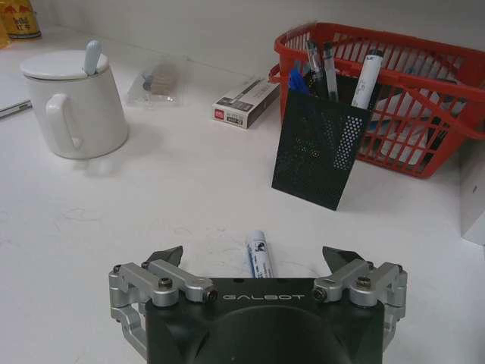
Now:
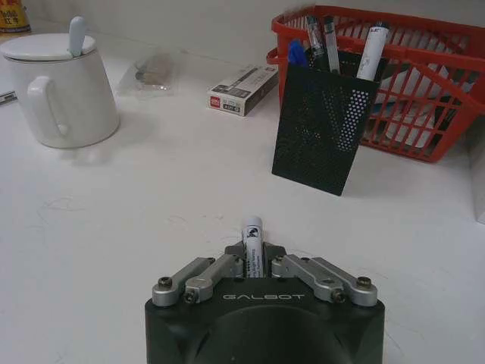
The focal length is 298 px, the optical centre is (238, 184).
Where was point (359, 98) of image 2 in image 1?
[353, 124]
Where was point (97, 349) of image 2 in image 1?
[111, 351]
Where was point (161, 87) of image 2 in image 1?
[168, 98]
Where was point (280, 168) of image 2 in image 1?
[280, 183]
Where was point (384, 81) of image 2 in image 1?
[380, 102]
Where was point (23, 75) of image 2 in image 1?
[42, 93]
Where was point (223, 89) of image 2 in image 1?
[227, 102]
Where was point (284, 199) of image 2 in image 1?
[283, 212]
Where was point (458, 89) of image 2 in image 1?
[448, 114]
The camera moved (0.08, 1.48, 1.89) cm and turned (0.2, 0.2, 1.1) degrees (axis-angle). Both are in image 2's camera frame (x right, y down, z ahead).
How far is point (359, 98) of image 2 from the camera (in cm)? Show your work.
In image 1: (353, 124)
Lens distortion: small
Without the rotation = (353, 124) rotated by (-0.2, -0.2, -1.1) degrees = (351, 123)
Shift in y = 123 - 98 = 25 px
Pixels from centre = 123 - 184 = -61 px
Depth = (focal length * move down - pixels from centre * move ahead) / shift = (298 * 1.48 - (-61) * 1.89) / 25 = (441.04 - (-115.29)) / 25 = 556.33 / 25 = 22.3 cm
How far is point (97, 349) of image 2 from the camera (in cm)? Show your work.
In image 1: (111, 351)
Lens distortion: small
Without the rotation = (111, 351) rotated by (-0.2, -0.2, -1.1) degrees = (113, 355)
Shift in x = 113 - 97 = 16 px
Pixels from centre = 113 - 238 = -125 px
Depth = (focal length * move right - pixels from centre * move ahead) / shift = (298 * 0.08 - (-125) * 1.89) / 16 = (23.84 - (-236.25)) / 16 = 260.09 / 16 = 16.3 cm
